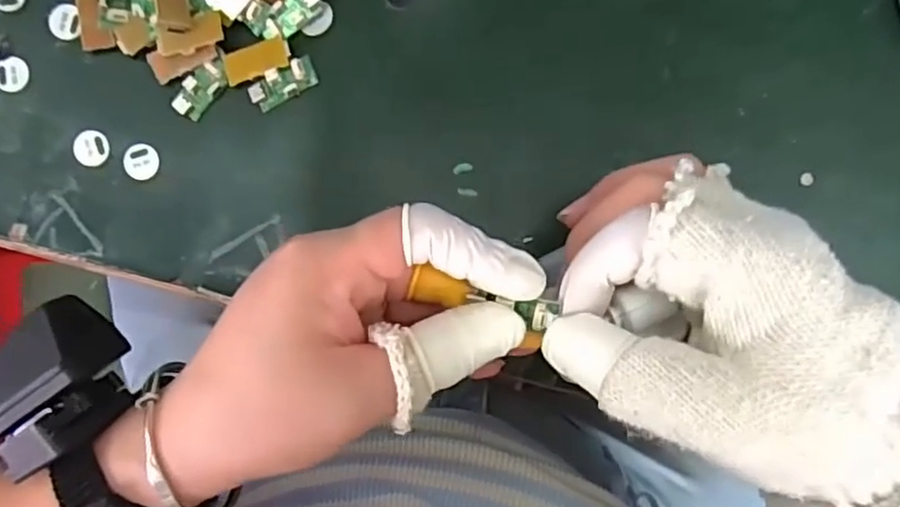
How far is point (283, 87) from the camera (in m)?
0.30
